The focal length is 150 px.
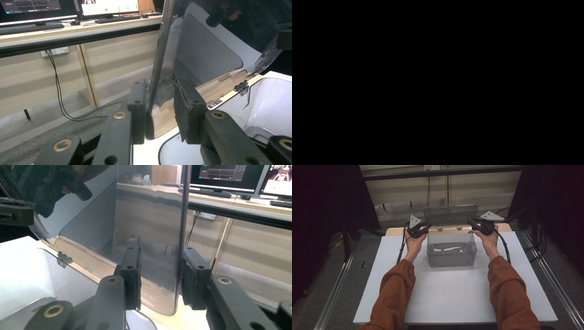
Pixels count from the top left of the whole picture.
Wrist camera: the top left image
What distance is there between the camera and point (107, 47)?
128.3cm

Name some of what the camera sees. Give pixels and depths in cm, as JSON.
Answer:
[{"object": "lid", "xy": [207, 51], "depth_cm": 14.0}]

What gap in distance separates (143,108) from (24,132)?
1546 mm

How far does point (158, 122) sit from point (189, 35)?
69 mm

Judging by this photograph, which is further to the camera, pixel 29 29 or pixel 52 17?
pixel 52 17

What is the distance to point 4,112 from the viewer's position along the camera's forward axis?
1.008 meters

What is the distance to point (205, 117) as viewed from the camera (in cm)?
7.1

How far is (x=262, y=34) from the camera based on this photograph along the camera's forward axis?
0.181m

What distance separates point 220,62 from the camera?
16.7 cm

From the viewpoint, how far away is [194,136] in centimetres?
7.8

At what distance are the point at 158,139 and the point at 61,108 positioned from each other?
141.8 centimetres

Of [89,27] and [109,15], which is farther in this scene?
[109,15]

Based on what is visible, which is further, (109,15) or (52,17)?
(109,15)

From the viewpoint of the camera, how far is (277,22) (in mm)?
177

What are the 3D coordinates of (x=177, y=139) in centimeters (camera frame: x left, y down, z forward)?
(-2.8, 5.2, 13.6)

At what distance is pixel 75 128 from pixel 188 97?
4.379 feet

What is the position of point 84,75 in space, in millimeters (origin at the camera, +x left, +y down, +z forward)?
(515, -61, 1242)

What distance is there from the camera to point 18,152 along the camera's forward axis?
3.426 feet
